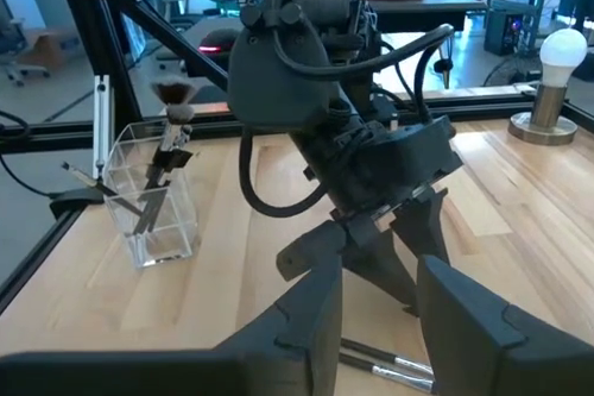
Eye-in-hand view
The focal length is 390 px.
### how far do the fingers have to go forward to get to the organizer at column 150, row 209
about 23.8 cm

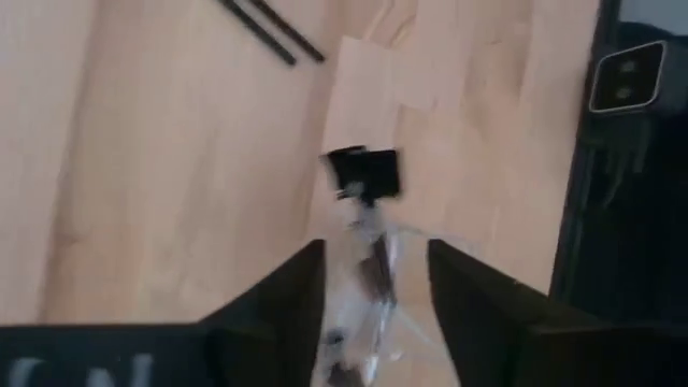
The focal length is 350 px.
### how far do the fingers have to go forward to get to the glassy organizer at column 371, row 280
about 10.3 cm

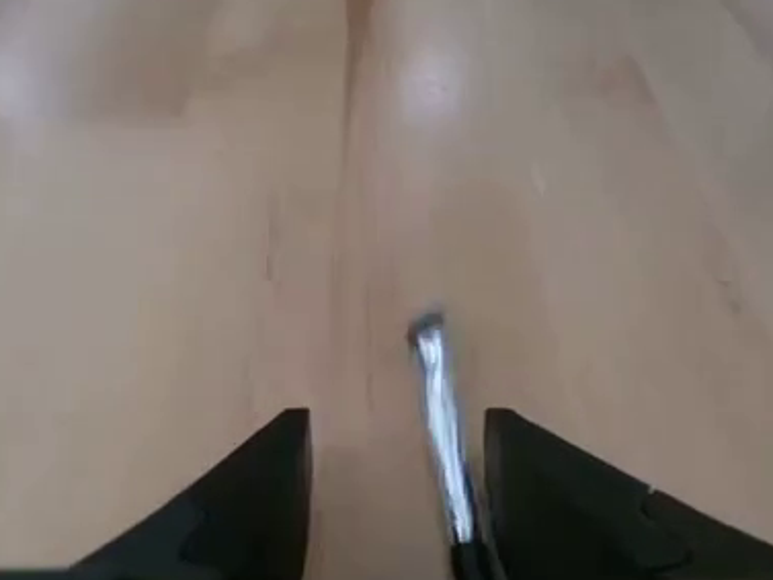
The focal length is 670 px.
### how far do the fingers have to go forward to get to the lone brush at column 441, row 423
about 1.2 cm

